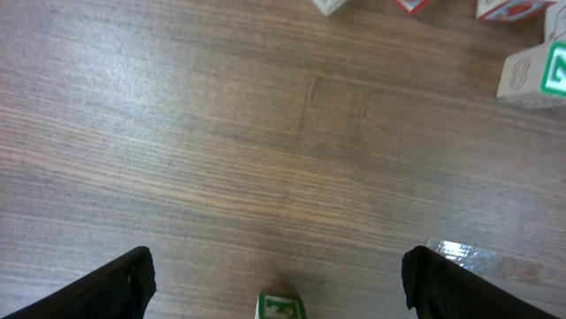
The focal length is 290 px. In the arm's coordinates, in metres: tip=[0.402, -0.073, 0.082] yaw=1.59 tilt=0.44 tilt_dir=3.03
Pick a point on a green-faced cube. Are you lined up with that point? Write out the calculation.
Green-faced cube: at (535, 75)
Where the gripper would land: (273, 208)
Gap right in the image ≈ 0.154 m
Gap up in the image ≈ 0.084 m
Image right, in the arm's axes = (cos(yaw), sin(yaw)) = (cos(1.59), sin(1.59)) = (-0.019, 1.000)
Image up, in the arm's axes = (-sin(yaw), cos(yaw)) = (-1.000, -0.019)
Move = gap right × image right + gap up × image up = 0.154 × (-0.019, 1.000) + 0.084 × (-1.000, -0.019) = (-0.087, 0.152) m
New position = tip + move = (0.402, -0.073) + (-0.087, 0.152) = (0.315, 0.079) m
Distance to move = √((-0.087)² + 0.152²) = 0.175 m
Lined up (within 0.02 m)? 0.175 ≥ 0.02, so no
